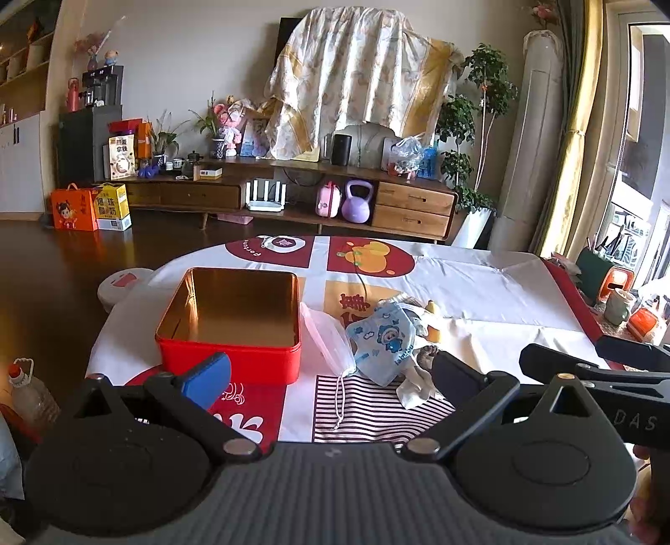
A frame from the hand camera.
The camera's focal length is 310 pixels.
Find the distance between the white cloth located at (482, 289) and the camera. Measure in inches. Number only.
26.9
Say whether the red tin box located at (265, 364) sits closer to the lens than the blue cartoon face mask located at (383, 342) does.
yes
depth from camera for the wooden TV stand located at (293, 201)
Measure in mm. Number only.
2161
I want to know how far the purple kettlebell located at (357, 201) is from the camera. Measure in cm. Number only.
191.3
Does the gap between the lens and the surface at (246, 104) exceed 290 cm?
no
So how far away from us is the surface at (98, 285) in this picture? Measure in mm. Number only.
1316
